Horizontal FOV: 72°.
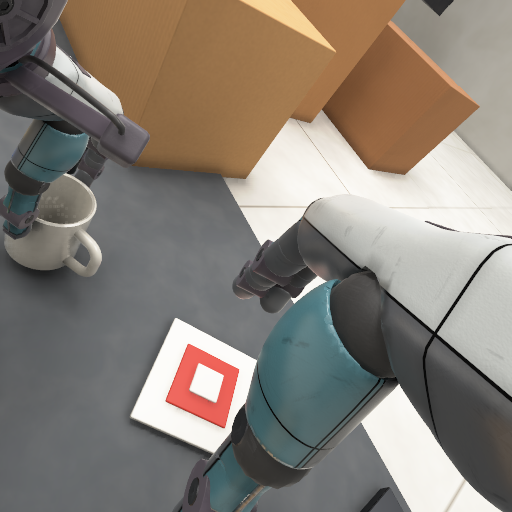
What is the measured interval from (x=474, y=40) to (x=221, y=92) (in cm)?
339.5

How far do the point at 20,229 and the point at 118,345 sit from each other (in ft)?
0.533

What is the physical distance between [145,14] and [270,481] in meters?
0.571

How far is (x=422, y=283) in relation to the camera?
8.2 centimetres

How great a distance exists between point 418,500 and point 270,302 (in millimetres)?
474

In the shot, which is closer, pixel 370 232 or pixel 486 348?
pixel 486 348

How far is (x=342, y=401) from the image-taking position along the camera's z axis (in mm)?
96

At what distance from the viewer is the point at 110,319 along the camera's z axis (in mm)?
415

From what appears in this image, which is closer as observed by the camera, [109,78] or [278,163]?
[109,78]

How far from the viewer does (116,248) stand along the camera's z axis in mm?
478

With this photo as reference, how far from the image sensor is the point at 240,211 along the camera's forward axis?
68.0 centimetres

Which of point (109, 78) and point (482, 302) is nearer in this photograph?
point (482, 302)

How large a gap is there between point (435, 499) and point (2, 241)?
2.274ft

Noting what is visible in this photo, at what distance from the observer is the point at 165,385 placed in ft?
1.291

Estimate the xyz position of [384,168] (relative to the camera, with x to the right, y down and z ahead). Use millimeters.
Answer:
(480, -327, 1316)

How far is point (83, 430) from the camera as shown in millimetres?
337

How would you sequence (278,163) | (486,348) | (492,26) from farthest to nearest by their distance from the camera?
(492,26)
(278,163)
(486,348)

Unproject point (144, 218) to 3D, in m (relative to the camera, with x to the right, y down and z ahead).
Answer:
(-0.170, -0.057, 0.537)

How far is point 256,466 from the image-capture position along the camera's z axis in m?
0.112

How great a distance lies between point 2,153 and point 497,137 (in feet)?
11.274

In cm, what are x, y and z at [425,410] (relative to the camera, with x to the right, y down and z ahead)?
(3.7, 3.4, 7.7)

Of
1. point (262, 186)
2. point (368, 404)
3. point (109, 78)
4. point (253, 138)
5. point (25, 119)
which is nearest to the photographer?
point (368, 404)

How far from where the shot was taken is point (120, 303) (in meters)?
0.434
